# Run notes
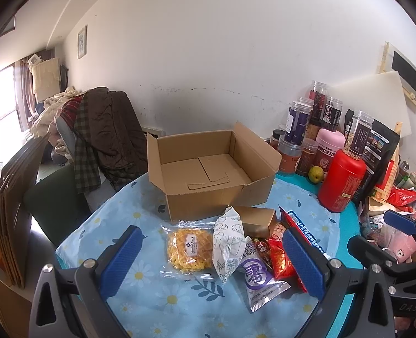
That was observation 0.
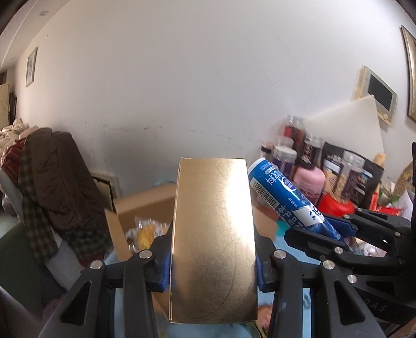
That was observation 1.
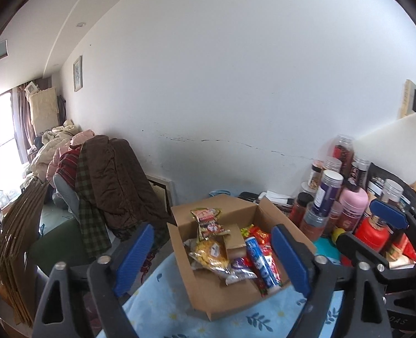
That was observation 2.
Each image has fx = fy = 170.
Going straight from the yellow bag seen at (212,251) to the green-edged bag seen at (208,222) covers 68 mm.
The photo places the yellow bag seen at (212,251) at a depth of 345 mm.
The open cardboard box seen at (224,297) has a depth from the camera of 298 mm.
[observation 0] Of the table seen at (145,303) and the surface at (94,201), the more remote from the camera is the surface at (94,201).
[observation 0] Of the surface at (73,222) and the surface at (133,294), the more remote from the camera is the surface at (73,222).
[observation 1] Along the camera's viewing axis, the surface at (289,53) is 427 mm out.
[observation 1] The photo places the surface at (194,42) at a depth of 490 mm.
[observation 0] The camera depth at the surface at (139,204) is 357 mm.
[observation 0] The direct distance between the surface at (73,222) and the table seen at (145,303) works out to 903 mm.
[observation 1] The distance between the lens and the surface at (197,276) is 73 mm.
